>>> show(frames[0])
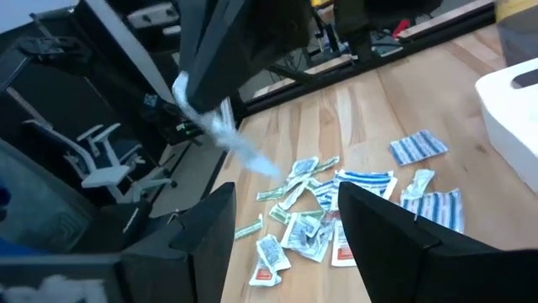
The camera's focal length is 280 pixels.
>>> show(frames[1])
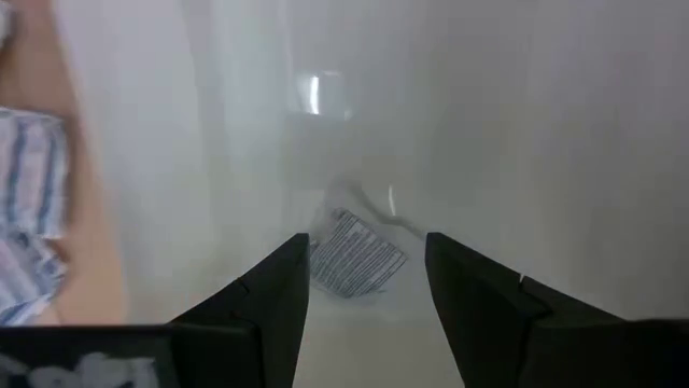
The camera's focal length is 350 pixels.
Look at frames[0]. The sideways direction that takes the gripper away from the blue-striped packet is left.
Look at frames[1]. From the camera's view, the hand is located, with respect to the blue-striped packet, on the right.
